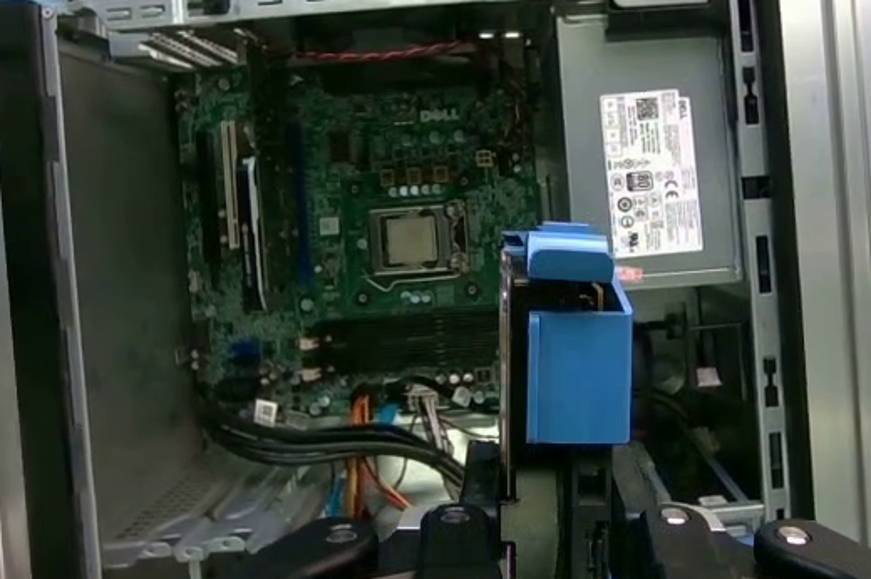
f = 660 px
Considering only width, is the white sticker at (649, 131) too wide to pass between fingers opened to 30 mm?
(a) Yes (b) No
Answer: (a) Yes
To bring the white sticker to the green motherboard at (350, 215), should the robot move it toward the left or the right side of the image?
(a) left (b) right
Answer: (a) left
